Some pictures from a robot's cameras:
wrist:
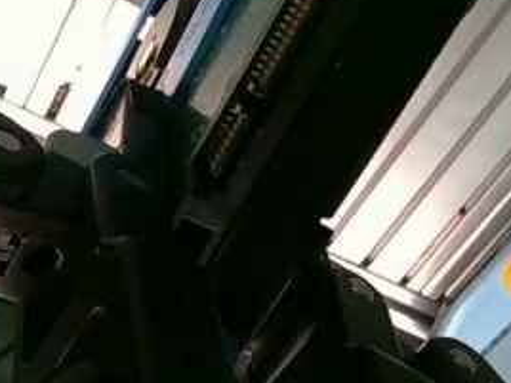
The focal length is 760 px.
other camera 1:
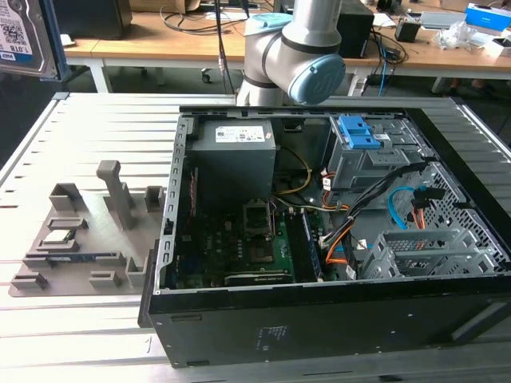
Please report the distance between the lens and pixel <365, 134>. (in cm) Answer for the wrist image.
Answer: 11 centimetres
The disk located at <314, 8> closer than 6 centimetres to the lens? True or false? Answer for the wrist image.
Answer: false
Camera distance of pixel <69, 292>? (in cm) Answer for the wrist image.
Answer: 11 centimetres
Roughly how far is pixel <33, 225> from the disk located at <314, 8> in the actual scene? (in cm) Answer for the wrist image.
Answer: 5 centimetres
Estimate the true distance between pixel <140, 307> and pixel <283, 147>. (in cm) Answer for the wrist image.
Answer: 3 centimetres
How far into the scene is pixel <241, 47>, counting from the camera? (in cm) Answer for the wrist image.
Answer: 13 centimetres
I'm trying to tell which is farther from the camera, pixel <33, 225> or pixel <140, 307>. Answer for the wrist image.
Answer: pixel <33, 225>
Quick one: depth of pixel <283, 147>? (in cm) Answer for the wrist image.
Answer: 11 centimetres
